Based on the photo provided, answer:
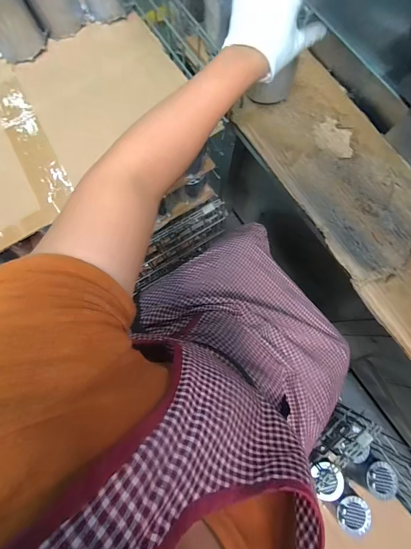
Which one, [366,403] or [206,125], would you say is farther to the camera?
[366,403]

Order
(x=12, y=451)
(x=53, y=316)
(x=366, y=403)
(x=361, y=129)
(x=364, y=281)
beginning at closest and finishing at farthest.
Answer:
1. (x=12, y=451)
2. (x=53, y=316)
3. (x=364, y=281)
4. (x=361, y=129)
5. (x=366, y=403)

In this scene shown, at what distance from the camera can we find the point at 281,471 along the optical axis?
233mm

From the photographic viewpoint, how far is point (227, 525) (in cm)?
22.4

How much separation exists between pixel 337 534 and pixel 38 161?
3.863 ft

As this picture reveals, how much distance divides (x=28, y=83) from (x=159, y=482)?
0.679m

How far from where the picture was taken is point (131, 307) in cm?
22.3

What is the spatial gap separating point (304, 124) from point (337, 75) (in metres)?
0.122

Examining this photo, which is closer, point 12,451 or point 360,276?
point 12,451

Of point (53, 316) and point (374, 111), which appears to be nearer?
point (53, 316)

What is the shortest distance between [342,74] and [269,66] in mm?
261

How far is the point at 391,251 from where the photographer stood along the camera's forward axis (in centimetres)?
46.7

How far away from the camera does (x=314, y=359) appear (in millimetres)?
575

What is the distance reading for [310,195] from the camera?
0.478 meters

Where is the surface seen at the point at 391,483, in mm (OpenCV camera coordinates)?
(476, 532, 777)

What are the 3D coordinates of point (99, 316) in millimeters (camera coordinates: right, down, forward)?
(-67, 27, 187)

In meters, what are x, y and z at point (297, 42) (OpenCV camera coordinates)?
(0.117, -0.295, 0.361)

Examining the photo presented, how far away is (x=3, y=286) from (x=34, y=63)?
1.942ft

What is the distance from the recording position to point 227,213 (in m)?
1.285

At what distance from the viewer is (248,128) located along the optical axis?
494 mm

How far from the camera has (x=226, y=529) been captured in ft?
0.729

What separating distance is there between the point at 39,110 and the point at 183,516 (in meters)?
0.641

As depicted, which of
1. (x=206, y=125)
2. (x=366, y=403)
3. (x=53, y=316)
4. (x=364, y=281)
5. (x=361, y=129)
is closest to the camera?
(x=53, y=316)
